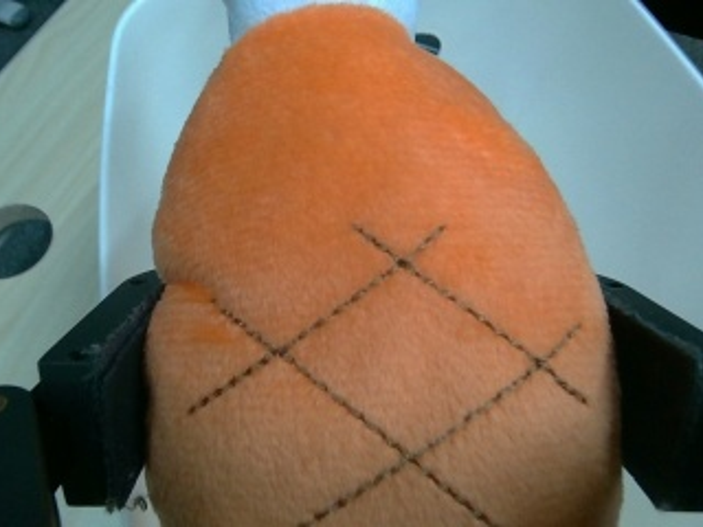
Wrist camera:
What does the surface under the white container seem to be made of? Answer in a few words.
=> Light-coloured wood
Range to the white bin near column 695, row 165?
=> Roughly 16.9 cm.
Tell me the distance between the camera and the orange plush toy near column 376, row 308.
=> Around 6.4 cm.
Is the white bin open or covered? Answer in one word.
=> Open
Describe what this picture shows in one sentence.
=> A black gripper holds an orange plush toy with dark crisscross stitching over a white bin on a light wooden surface.
